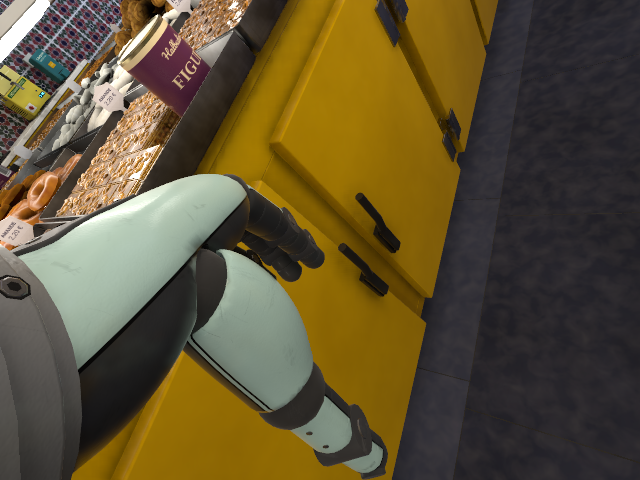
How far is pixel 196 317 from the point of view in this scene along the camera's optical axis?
0.081m

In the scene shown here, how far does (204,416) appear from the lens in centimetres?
45.5

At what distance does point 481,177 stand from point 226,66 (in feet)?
3.526

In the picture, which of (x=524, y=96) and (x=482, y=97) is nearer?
(x=524, y=96)

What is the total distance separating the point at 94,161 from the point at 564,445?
113.1 cm

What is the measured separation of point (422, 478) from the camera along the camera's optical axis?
937 mm

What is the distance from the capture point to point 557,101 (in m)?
1.246

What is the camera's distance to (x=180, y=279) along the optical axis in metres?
0.076

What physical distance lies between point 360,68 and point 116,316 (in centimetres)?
74.4

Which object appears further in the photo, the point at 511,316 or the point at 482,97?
the point at 482,97

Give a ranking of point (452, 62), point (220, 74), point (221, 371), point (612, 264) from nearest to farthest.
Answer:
1. point (221, 371)
2. point (220, 74)
3. point (612, 264)
4. point (452, 62)

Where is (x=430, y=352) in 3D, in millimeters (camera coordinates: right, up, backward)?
(334, -340, -1082)

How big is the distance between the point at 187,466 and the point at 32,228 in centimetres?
44.4

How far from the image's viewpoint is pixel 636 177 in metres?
0.989

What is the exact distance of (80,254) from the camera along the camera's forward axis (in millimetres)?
65

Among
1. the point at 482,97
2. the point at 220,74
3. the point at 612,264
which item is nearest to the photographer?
the point at 220,74

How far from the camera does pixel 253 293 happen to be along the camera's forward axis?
9.0cm

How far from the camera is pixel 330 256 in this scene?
644mm

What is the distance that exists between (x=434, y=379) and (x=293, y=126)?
2.752 feet

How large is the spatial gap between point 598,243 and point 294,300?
0.887 meters

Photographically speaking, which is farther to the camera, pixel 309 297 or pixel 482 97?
pixel 482 97

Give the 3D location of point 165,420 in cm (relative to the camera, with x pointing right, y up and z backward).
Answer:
(-18.0, -21.0, -41.6)

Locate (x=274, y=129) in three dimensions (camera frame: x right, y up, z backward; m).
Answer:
(-0.073, 0.178, -0.577)
